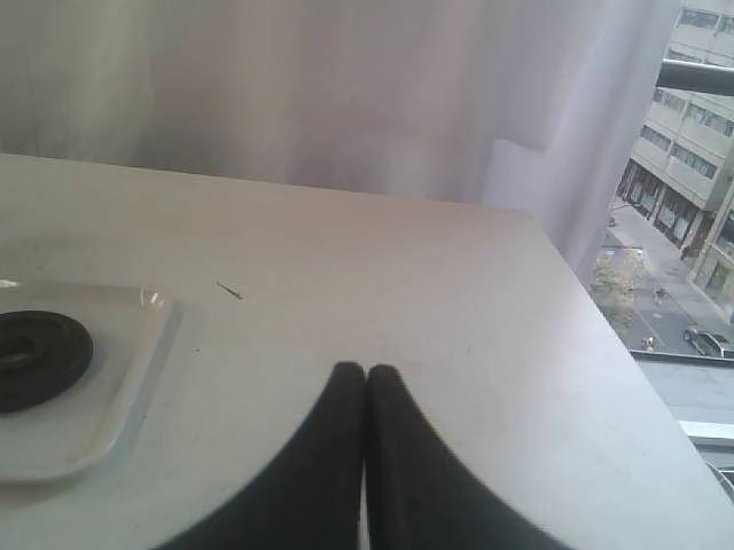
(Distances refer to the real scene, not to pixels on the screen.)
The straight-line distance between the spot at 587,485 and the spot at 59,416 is 33.8 cm.
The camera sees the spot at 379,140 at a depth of 76.6 cm.
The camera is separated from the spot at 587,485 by 36.2 cm.
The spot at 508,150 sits 76.8 cm from the camera.
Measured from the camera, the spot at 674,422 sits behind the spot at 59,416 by 6.4 cm.
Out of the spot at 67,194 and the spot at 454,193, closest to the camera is the spot at 67,194.
